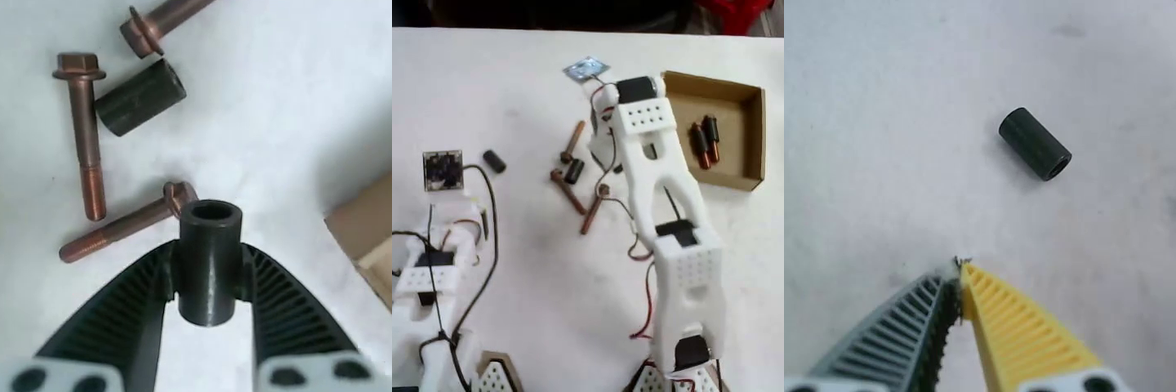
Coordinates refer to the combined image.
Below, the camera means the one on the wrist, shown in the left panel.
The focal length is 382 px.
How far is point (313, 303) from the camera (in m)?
0.100
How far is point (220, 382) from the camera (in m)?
0.213
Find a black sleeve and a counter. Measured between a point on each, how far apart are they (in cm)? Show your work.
Black sleeve: pixel (210, 266), depth ≈ 11.6 cm
Counter: pixel (319, 96), depth ≈ 16.1 cm
Gap in the image plane ≈ 7.8 cm
Depth gap = 16.1 - 11.6 = 4.5 cm
Straight-line distance = sqrt(gap in the image plane^2 + depth gap^2) = sqrt(7.8^2 + 4.5^2) = 9.0 cm
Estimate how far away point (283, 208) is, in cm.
17.8
